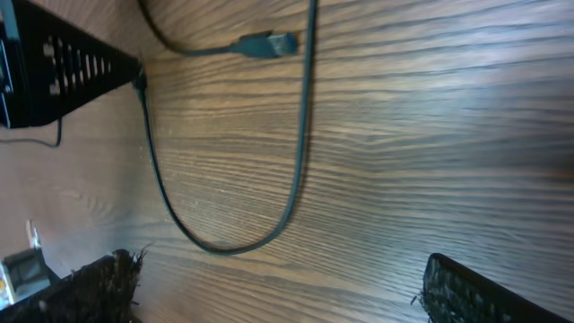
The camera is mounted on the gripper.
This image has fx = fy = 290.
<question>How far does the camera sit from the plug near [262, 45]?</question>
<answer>17.5 centimetres</answer>
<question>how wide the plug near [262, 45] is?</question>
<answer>1.5 centimetres</answer>
